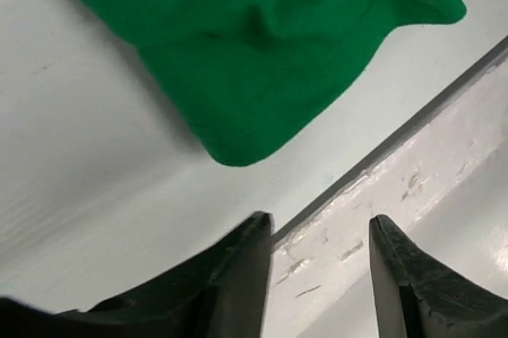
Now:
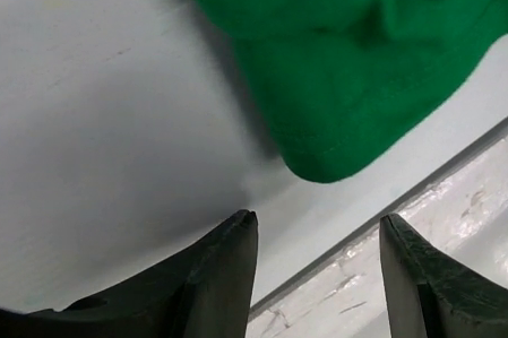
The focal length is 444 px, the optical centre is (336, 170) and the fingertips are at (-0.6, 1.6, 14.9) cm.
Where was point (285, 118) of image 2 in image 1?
[196, 112]
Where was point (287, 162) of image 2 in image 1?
[209, 151]
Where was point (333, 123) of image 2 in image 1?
[241, 114]
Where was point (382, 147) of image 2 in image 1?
[293, 131]
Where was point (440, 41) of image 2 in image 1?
[327, 36]
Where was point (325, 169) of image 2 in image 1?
[239, 153]
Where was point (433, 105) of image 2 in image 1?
[337, 92]
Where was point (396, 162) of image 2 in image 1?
[323, 150]
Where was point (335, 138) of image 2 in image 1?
[242, 125]
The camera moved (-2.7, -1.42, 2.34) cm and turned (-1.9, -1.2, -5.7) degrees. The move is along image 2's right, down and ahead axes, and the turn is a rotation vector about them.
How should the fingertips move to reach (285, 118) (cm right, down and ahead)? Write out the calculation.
Same point in image 1: (196, 112)
Lens distortion: small
Without the rotation = (196, 112) rotated by (1.9, 1.2, 5.7) degrees = (213, 84)
Shift in x = 213 - 285 = -72 px
Pixels from centre = 213 - 336 = -123 px
Depth = (focal length * move right - pixels from centre * move ahead) / shift = (444 * (-2.7) - (-123) * 2.34) / (-72) = (-1198.8 - (-287.82)) / (-72) = -910.98 / (-72) = 12.7 cm
Right of the camera = (x - centre x) * depth / focal length = (285 - 336) * 12.7 / 444 = -1.5 cm
Down from the camera = (y - centre y) * depth / focal length = (118 - 170) * 12.7 / 444 = -1.5 cm
Offset = (right, down, depth) - fingertips = (-1.5, -1.5, 12.7) - (-0.6, 1.6, 14.9) = (-0.9, -3.1, -2.2) cm
Between the fingers? no
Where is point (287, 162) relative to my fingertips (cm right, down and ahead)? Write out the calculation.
Same point in image 1: (209, 151)
Lens distortion: small
Without the rotation = (209, 151) rotated by (1.9, 1.2, 5.7) degrees = (222, 124)
Shift in x = 222 - 287 = -65 px
Pixels from centre = 222 - 336 = -114 px
Depth = (focal length * move right - pixels from centre * move ahead) / shift = (444 * (-2.7) - (-114) * 2.34) / (-65) = (-1198.8 - (-266.76)) / (-65) = -932.04 / (-65) = 14.3 cm
Right of the camera = (x - centre x) * depth / focal length = (287 - 336) * 14.3 / 444 = -1.6 cm
Down from the camera = (y - centre y) * depth / focal length = (162 - 170) * 14.3 / 444 = -0.3 cm
Offset = (right, down, depth) - fingertips = (-1.6, -0.3, 14.3) - (-0.6, 1.6, 14.9) = (-1.0, -1.9, -0.6) cm
Between the fingers? maybe
